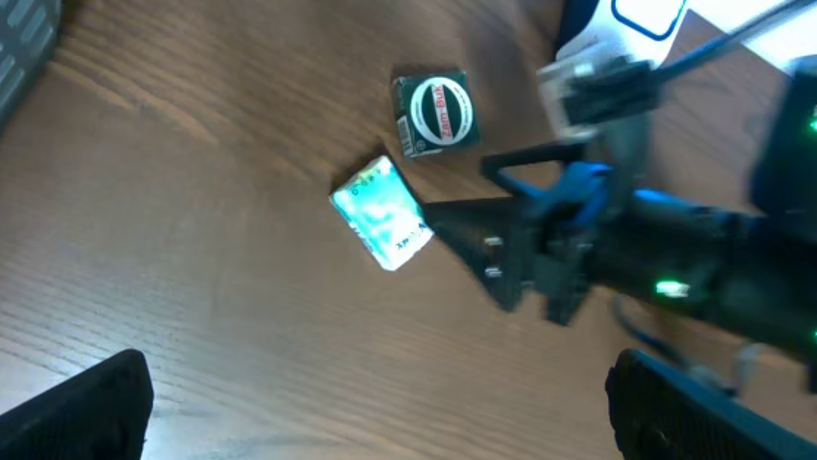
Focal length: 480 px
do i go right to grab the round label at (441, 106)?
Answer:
yep
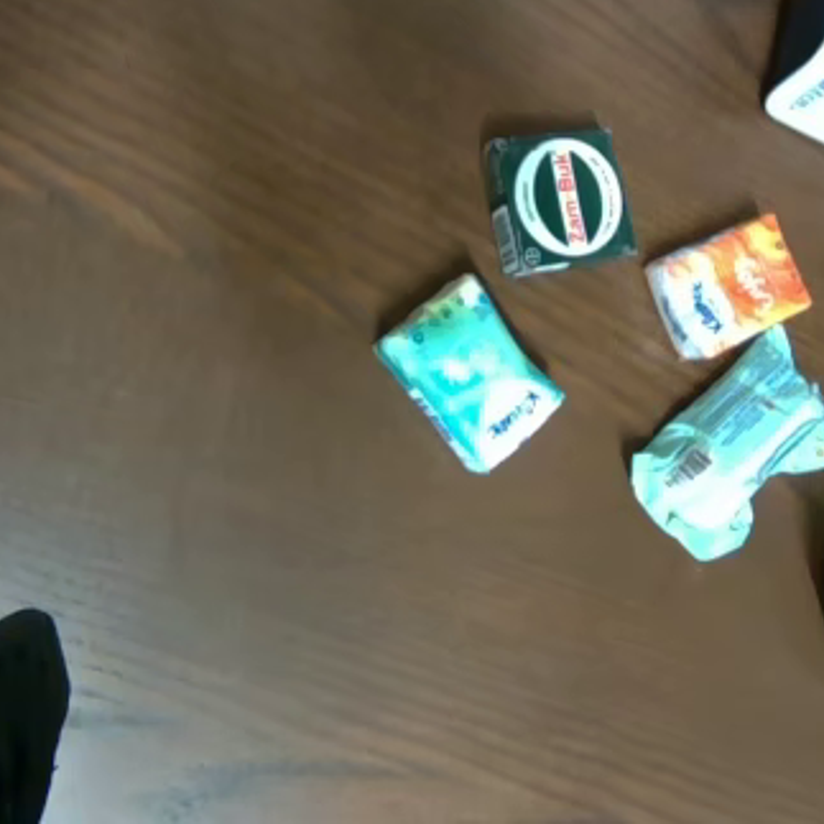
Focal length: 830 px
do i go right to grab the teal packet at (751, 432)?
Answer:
yep
